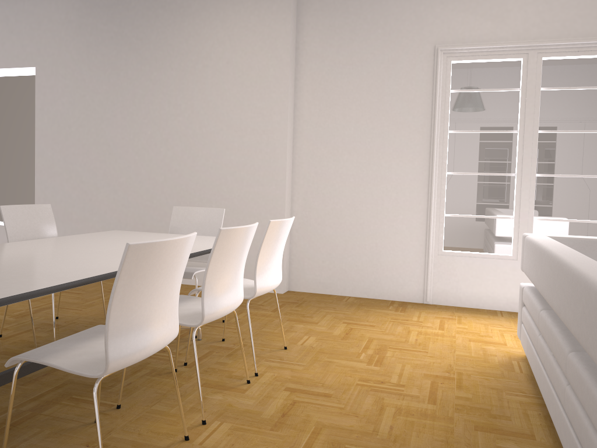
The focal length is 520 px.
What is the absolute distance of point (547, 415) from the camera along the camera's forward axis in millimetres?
2644

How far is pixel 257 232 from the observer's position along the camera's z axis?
5.44 m

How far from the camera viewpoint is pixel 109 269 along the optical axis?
2.39 metres

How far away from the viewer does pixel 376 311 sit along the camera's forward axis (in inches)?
187

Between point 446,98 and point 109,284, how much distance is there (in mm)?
3989

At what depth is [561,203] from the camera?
188 inches

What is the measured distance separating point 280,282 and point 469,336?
1.65 m

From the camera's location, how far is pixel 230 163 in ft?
18.0

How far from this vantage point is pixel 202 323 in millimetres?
2456

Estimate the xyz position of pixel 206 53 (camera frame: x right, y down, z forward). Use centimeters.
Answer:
(-98, -171, 553)

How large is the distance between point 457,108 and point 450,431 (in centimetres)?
339

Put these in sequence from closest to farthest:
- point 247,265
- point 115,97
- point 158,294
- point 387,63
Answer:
point 158,294 → point 387,63 → point 247,265 → point 115,97

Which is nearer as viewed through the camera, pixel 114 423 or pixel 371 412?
pixel 114 423

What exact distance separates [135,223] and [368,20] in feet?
11.0

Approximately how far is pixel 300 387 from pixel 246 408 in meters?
0.40

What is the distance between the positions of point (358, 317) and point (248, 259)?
4.91 feet

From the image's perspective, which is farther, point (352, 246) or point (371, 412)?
point (352, 246)

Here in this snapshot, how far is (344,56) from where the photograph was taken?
5.28 metres

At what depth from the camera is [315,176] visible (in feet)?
17.8

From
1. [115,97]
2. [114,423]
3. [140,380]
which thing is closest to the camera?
[114,423]

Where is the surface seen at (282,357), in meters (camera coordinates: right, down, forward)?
(-0.11, 0.95, 3.40)

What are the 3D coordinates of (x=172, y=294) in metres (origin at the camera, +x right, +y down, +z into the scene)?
(-0.52, 0.33, 2.13)
